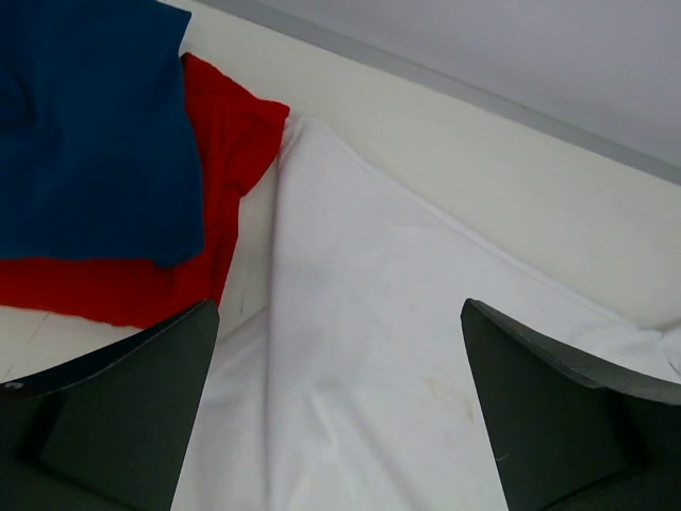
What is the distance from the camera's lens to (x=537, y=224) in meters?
0.362

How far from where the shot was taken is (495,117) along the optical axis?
38.0cm

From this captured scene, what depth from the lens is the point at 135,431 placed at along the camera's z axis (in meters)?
0.091

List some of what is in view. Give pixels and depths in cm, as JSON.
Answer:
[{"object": "blue t-shirt", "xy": [85, 128], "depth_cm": 23.0}, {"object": "red t-shirt", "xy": [229, 139], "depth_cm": 30.0}]

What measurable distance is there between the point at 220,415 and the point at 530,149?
1.121ft

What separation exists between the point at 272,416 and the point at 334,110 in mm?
247

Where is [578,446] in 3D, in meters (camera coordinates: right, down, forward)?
(0.043, 0.034, 0.076)

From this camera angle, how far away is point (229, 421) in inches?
11.17

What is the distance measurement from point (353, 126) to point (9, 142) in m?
0.234

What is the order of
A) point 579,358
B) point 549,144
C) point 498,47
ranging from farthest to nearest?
1. point 549,144
2. point 498,47
3. point 579,358

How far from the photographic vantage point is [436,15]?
0.333 metres

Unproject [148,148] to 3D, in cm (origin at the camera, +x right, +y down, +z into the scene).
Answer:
(-11.2, -6.5, 23.7)

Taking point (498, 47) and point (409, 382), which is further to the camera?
point (498, 47)

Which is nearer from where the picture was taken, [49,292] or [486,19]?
[49,292]

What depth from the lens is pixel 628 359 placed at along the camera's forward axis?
0.347 metres

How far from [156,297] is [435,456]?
223mm

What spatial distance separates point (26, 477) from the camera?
6.2 cm

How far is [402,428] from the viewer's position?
11.94 inches
